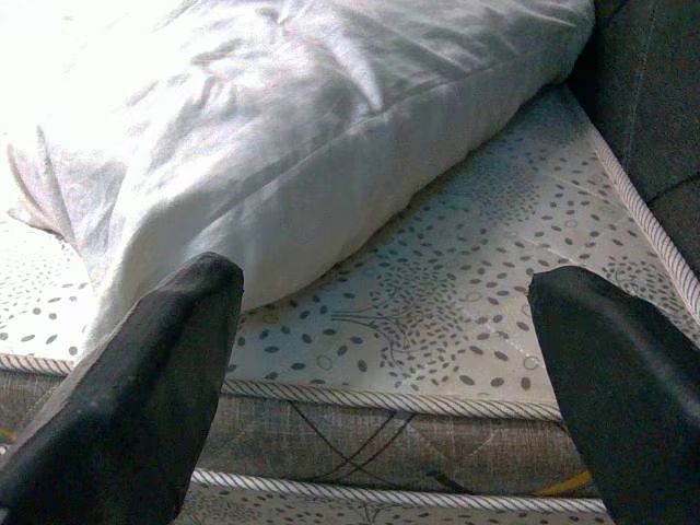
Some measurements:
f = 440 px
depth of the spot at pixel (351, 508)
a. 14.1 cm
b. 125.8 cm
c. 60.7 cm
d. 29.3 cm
d

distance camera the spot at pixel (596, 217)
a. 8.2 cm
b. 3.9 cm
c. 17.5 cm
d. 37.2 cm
d

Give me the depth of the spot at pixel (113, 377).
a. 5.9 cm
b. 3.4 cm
a

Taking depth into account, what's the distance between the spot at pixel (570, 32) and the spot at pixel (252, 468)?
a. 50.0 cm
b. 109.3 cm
a

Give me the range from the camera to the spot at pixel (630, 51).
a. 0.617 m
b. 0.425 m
b

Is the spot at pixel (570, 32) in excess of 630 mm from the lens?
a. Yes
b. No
b

